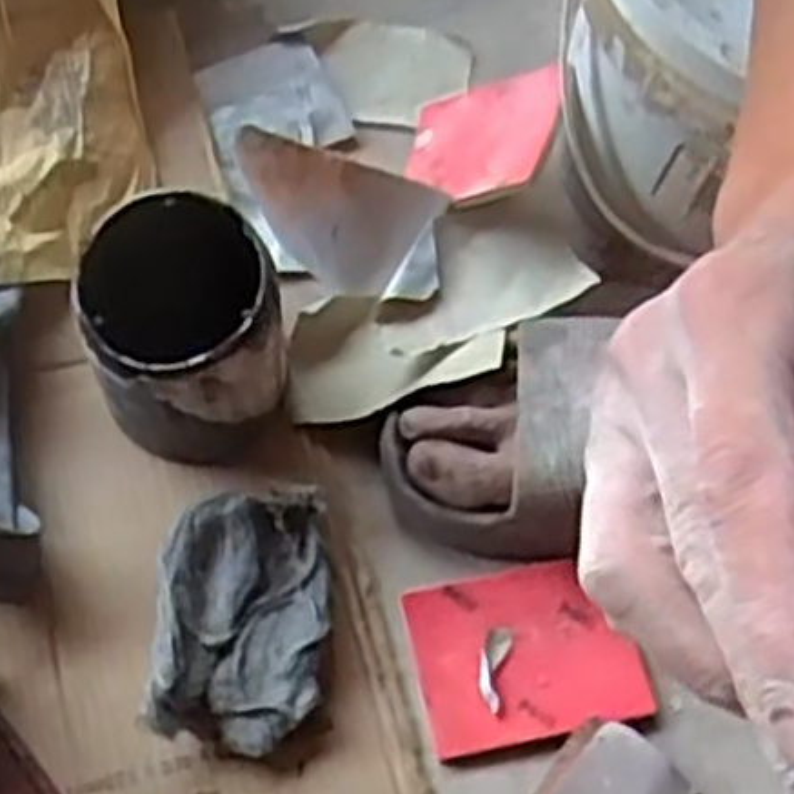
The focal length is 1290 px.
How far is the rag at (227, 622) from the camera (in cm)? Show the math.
Opposite edges: (279, 486), (250, 760)
Real size ≈ 12.4 cm
Apparent size = √((279 - 250)² + (760 - 486)²) = 276 px
Distance from the camera = focal length × real size / apparent size = 1290 × 12.4 / 276 = 58.0 cm
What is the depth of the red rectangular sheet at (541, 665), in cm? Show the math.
Opposite edges: (421, 699), (639, 649)
Real size ≈ 10.1 cm
Apparent size = √((639 - 421)² + (699 - 649)²) = 224 px
Distance from the camera = focal length × real size / apparent size = 1290 × 10.1 / 224 = 58.2 cm
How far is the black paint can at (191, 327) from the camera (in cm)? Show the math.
Opposite edges: (177, 190), (177, 462)
Real size ≈ 12.3 cm
Apparent size = 462 - 190 = 272 px
Distance from the camera = focal length × real size / apparent size = 1290 × 12.3 / 272 = 58.3 cm
